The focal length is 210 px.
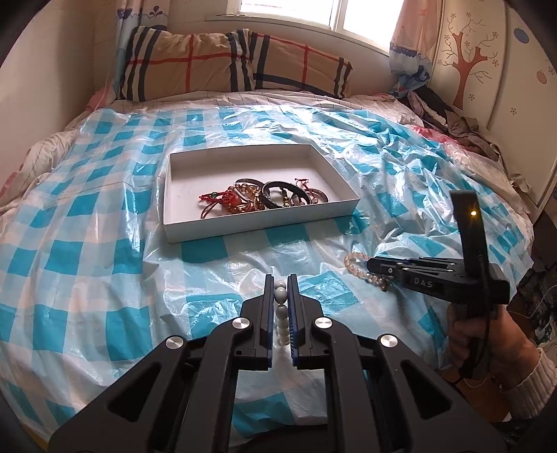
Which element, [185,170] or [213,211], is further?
[185,170]

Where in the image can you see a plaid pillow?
[229,62]

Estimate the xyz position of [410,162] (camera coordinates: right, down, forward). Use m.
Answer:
(0.401, -0.195, 0.537)

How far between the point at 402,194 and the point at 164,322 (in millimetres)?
443

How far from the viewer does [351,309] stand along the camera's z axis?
0.199 metres

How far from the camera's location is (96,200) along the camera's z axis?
261 mm

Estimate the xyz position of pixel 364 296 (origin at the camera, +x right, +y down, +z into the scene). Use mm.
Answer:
(95, 76, 211)

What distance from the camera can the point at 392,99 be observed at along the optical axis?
3.450ft

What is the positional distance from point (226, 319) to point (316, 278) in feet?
0.381

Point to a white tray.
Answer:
(257,219)

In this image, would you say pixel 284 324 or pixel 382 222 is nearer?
pixel 284 324

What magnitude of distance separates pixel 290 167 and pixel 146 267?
0.317 metres

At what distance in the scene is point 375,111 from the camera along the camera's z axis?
894 mm

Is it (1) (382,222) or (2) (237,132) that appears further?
(2) (237,132)

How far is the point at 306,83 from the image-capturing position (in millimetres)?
903

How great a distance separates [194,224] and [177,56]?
897 mm

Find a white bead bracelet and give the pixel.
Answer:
(281, 313)

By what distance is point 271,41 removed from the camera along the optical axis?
766 millimetres

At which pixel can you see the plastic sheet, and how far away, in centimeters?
(104, 244), 22.4 centimeters

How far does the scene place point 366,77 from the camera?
104.0 centimetres

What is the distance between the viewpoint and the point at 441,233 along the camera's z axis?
12.29 inches
